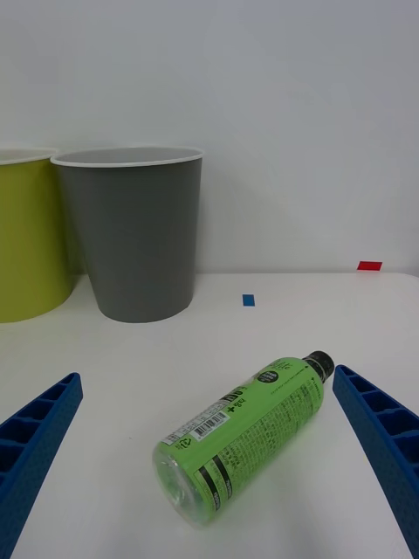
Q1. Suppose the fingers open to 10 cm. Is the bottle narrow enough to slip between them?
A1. yes

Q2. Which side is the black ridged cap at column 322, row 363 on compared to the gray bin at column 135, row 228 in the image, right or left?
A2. right

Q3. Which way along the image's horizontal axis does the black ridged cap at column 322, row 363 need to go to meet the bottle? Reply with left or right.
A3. left

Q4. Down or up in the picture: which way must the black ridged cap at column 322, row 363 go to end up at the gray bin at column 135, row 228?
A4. up

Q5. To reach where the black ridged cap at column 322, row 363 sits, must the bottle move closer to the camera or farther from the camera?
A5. farther

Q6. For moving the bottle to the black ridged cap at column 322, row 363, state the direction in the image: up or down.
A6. up

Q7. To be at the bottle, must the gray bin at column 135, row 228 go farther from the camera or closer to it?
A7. closer

